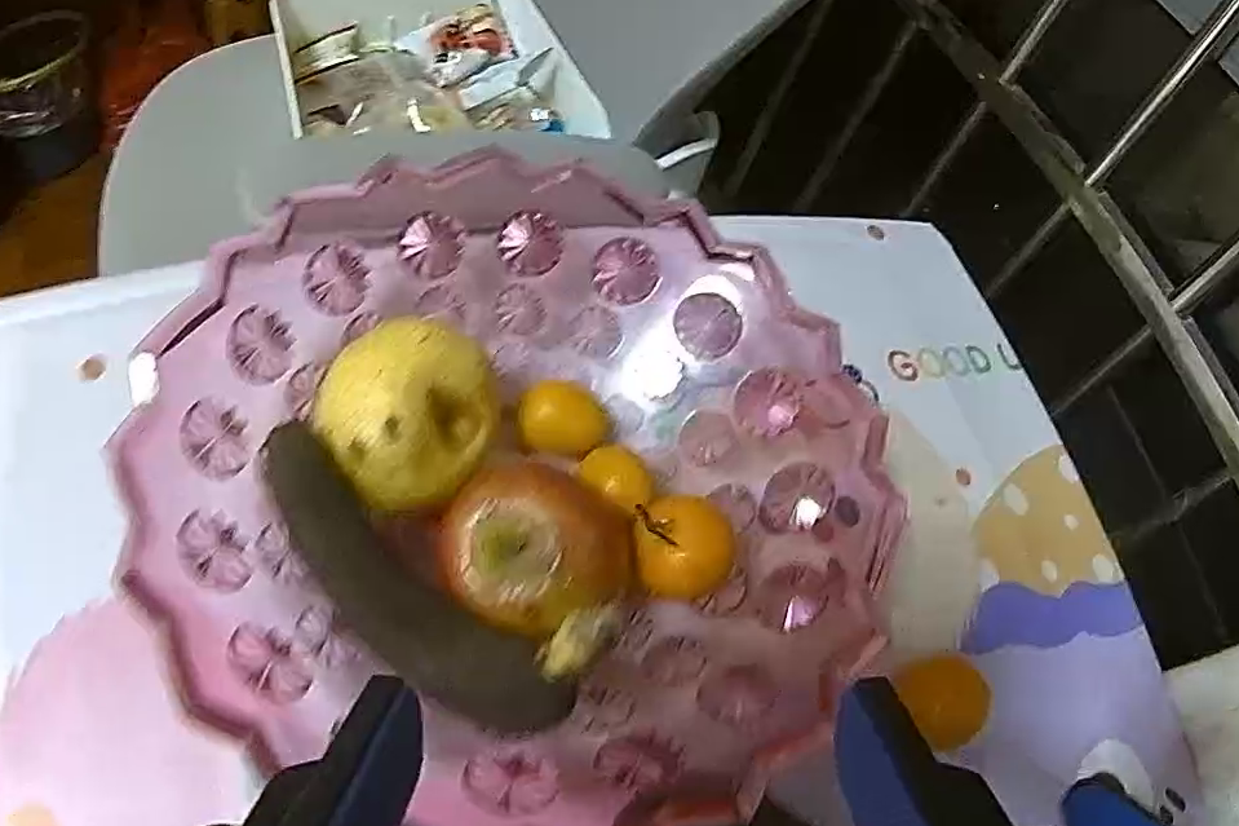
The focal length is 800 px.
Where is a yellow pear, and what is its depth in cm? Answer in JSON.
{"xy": [405, 411], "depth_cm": 25.8}
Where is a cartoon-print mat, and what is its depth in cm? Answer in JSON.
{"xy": [17, 780], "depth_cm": 21.9}
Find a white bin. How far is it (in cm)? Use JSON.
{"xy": [430, 43], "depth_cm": 68.5}
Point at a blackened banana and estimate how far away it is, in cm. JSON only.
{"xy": [405, 599], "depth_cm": 24.7}
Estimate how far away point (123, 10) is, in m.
0.966
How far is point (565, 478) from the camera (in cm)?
26.7
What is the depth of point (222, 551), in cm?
24.0
